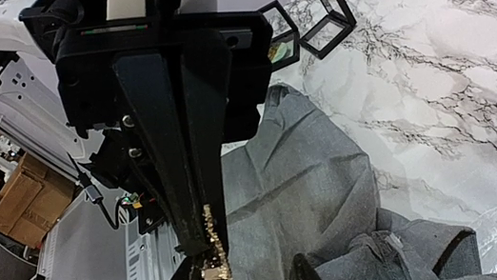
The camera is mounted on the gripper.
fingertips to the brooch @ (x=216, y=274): 17 millimetres
